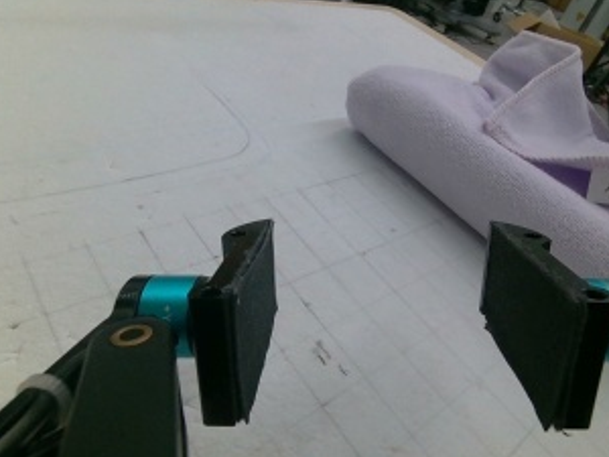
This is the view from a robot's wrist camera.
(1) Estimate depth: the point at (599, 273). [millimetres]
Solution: approx. 181 mm
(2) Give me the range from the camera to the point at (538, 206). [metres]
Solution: approx. 0.19 m
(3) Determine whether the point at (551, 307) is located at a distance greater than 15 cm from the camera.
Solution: no
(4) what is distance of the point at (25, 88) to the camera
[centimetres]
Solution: approx. 23 cm
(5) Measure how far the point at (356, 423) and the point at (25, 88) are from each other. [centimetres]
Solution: approx. 22 cm
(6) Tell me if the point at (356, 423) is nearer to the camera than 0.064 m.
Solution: no
